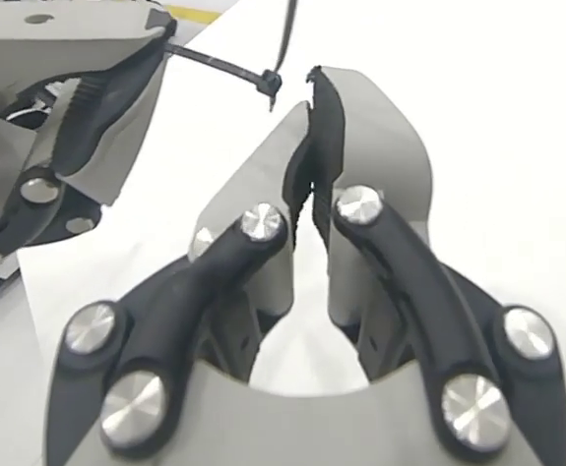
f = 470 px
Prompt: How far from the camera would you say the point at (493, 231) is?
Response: Estimated at 22.8 cm.

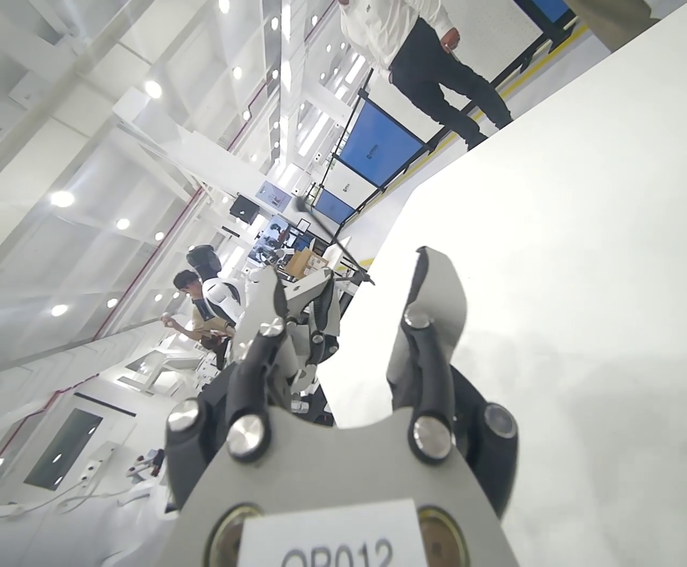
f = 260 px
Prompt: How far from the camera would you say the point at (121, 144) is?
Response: Estimated at 312.4 cm.

